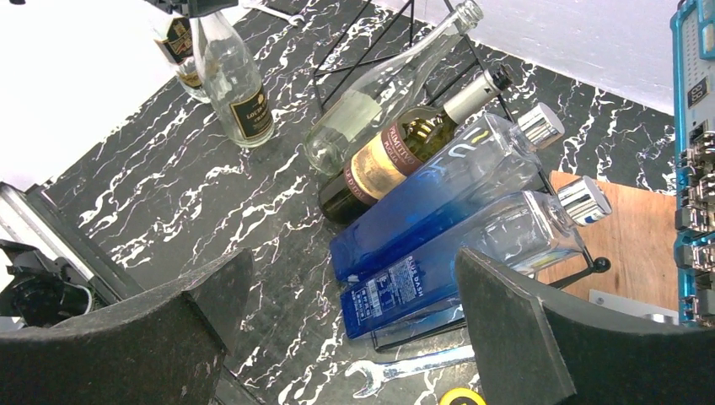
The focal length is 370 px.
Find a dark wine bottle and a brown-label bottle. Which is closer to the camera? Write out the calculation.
Dark wine bottle: at (405, 143), depth ≈ 42.0 cm
Brown-label bottle: at (251, 111), depth ≈ 53.5 cm
Depths: 42.0 < 53.5
Closer: dark wine bottle
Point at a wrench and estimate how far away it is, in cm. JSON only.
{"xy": [379, 371], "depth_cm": 45.8}
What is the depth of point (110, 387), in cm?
6.4
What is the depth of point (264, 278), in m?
0.530
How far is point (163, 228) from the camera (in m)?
0.586
